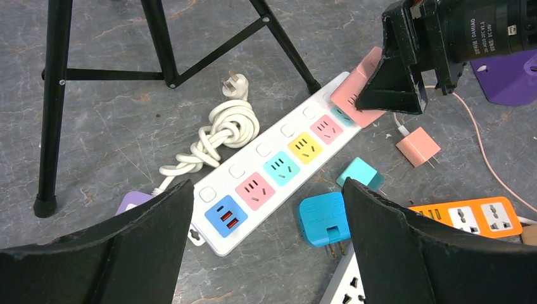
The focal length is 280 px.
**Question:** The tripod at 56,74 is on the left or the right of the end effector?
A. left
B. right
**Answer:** A.

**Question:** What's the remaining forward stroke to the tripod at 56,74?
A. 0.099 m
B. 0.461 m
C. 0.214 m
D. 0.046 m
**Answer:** A.

